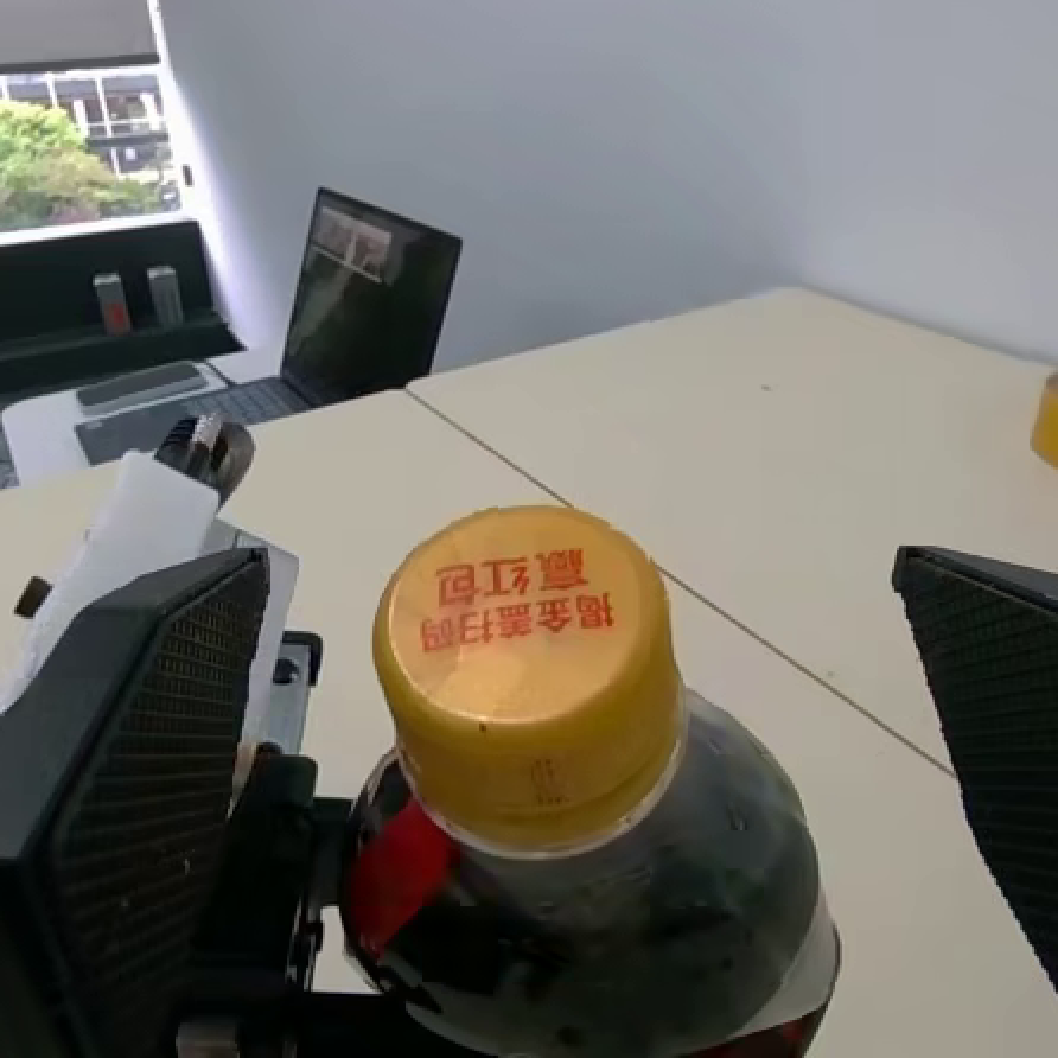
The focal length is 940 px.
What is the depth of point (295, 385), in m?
1.072
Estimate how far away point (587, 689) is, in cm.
7.6
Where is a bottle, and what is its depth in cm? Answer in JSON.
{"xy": [582, 869], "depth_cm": 9.2}
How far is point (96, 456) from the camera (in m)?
0.907
